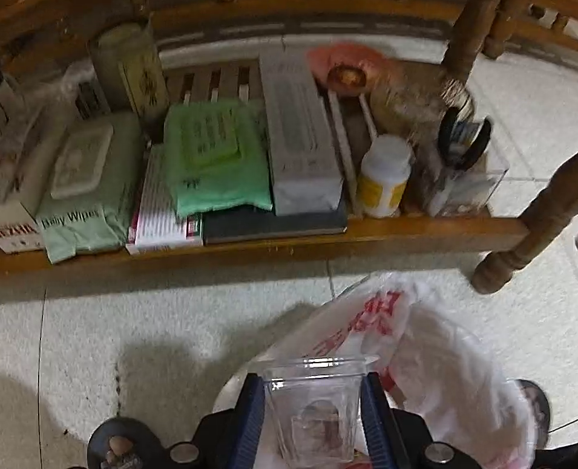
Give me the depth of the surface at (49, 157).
35.9 centimeters

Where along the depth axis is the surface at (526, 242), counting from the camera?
40.9 centimeters

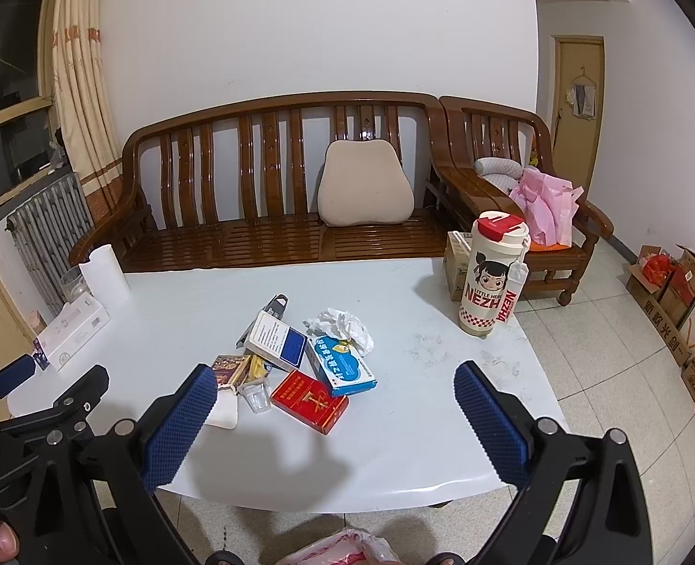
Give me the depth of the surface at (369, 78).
115.9 centimeters

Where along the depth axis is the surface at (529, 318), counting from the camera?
118.8 centimeters

